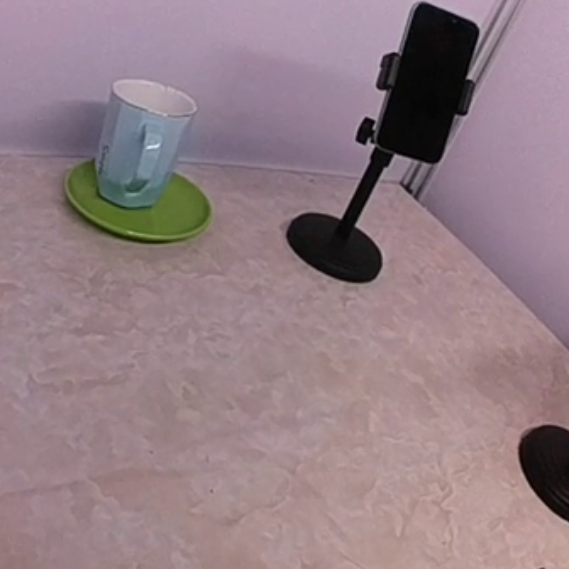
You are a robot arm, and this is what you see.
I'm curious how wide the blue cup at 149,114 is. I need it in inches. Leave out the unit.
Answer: 2.9
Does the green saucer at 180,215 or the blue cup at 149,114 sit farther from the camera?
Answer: green saucer
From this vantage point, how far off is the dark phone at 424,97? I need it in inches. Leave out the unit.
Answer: 19.9
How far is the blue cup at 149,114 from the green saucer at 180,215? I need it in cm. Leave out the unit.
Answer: 12.1
